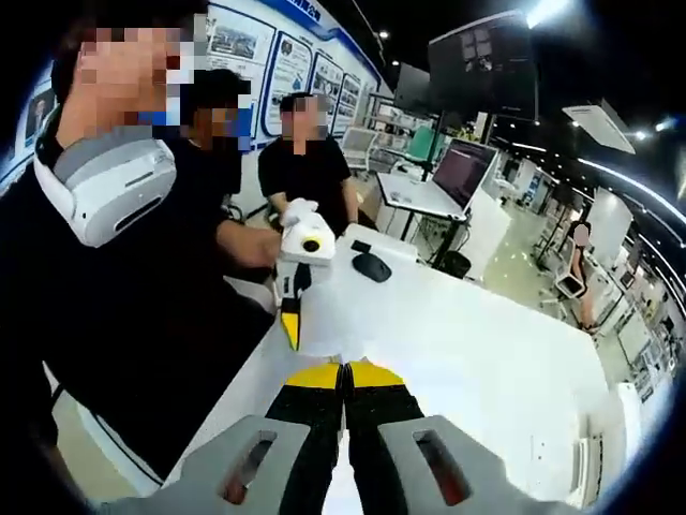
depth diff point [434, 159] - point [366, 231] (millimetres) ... 686
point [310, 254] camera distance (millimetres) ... 311
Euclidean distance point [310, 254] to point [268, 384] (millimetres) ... 201
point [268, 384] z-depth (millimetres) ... 280
